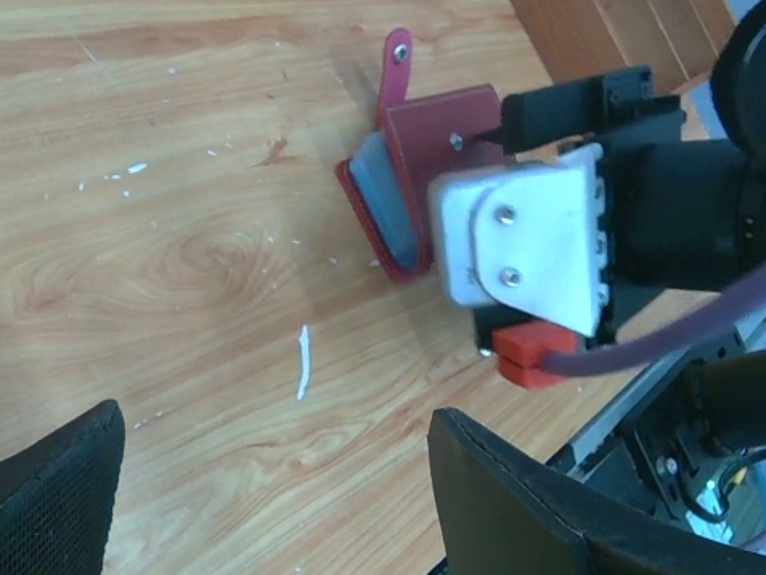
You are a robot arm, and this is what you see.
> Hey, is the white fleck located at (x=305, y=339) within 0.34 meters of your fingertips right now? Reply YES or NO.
YES
